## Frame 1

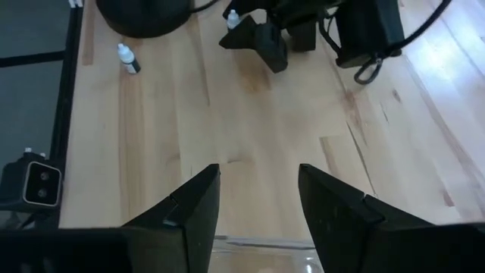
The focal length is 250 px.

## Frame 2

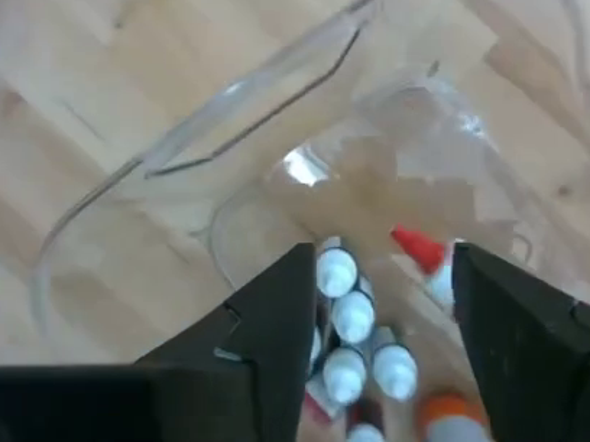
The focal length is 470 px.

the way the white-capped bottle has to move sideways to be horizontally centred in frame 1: right.
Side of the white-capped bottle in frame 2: right.
